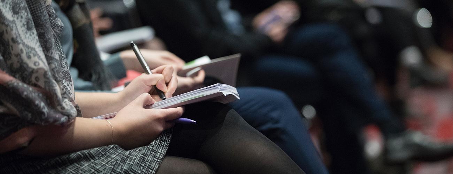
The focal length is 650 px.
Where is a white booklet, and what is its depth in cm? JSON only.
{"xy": [193, 97], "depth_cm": 115.1}
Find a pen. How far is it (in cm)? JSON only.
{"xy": [145, 66], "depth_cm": 127.9}
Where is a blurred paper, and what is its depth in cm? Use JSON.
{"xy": [215, 68], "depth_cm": 145.0}
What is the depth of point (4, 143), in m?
1.043
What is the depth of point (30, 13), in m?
1.074
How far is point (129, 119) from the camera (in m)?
1.123
